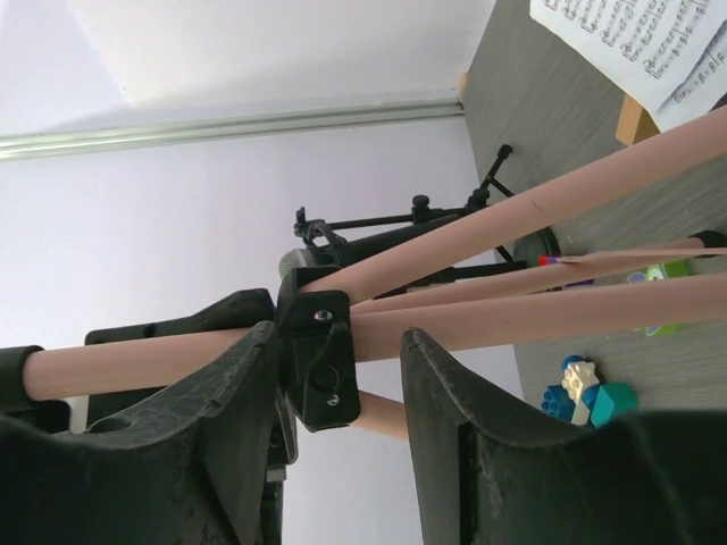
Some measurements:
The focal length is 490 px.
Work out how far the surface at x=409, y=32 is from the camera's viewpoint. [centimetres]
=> About 77.6 centimetres.
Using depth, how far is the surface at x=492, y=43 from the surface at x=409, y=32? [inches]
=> Around 5.2 inches.
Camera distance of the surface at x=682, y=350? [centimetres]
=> The surface at x=682, y=350 sits about 40.5 centimetres away.
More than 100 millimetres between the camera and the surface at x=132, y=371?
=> yep
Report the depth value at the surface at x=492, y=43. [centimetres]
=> Estimated at 73.2 centimetres.
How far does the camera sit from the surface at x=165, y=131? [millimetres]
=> Around 887 millimetres.
